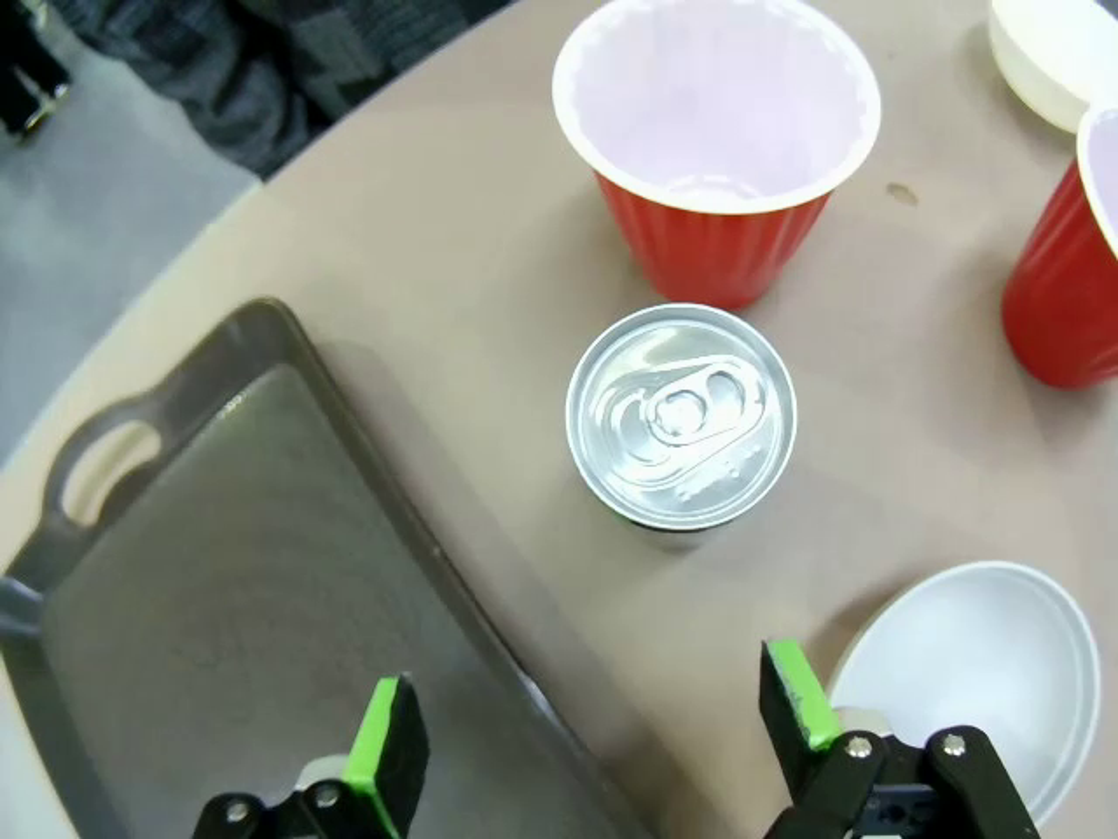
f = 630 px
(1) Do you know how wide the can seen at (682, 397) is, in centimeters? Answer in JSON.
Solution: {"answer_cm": 5.0}
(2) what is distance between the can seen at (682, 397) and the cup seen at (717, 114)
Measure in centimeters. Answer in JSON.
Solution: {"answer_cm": 14.2}
